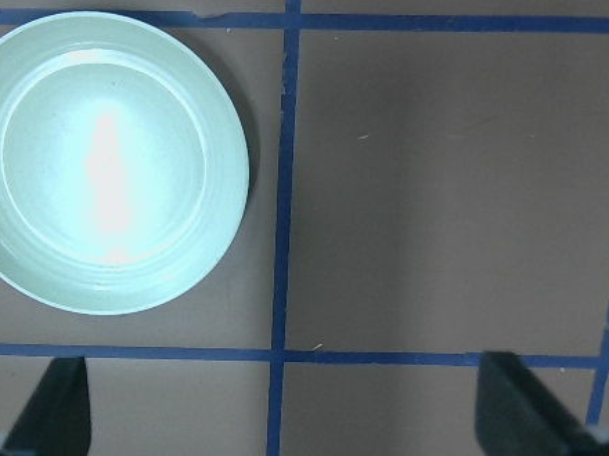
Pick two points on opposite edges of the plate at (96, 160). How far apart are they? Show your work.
Physical size: about 19.8 cm
Opposite edges: (95, 13), (95, 312)
Size in the image = 312 - 13 = 299 px
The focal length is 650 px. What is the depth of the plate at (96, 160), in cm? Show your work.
Depth = focal length * physical size / size in the image = 650 * 19.8 / 299 = 43.0 cm
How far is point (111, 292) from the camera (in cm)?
44.9
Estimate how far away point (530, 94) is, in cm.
42.0
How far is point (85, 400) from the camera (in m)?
0.14
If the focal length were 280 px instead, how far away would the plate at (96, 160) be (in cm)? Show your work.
Depth = focal length * physical size / size in the image = 280 * 19.8 / 299 = 18.5 cm
